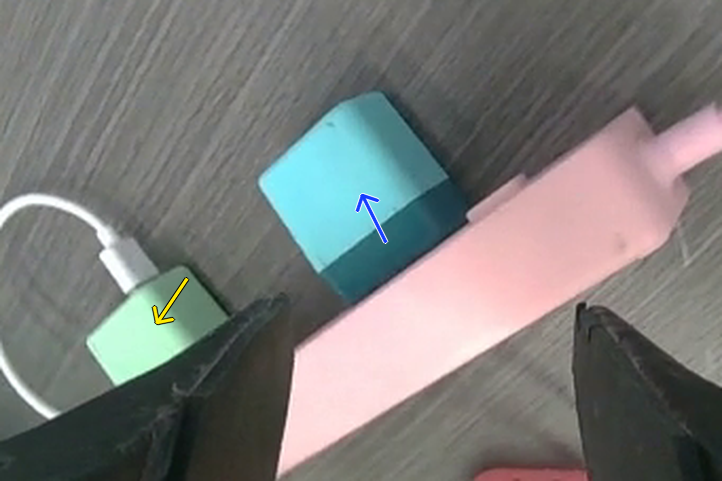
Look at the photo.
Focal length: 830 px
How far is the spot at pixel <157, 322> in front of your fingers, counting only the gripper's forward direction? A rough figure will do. Estimated 0.06 m.
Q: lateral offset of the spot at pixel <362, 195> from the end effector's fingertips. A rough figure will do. Should be 0.02 m to the left.
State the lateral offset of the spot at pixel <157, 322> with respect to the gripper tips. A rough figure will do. From here, 0.09 m to the left.
